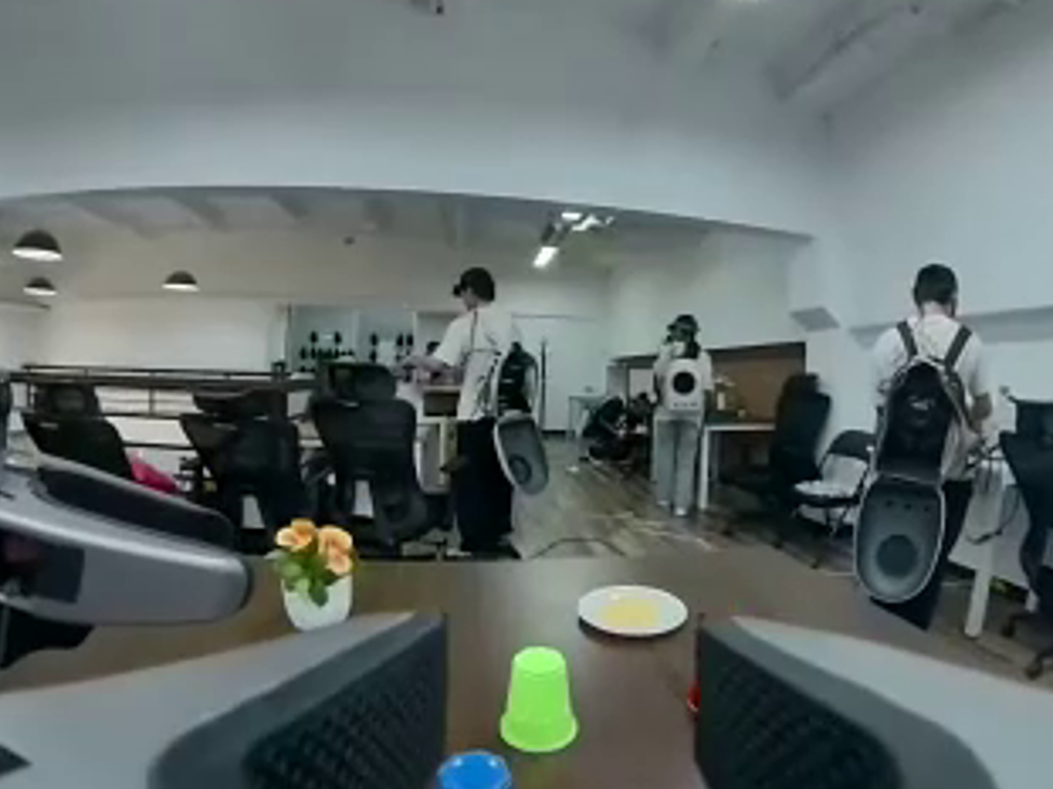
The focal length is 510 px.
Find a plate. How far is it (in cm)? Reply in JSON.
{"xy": [607, 607], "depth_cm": 69.9}
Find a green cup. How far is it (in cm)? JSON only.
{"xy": [540, 722], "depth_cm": 41.0}
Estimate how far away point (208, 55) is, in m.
2.46
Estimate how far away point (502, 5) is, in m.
2.81
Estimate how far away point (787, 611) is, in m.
0.69
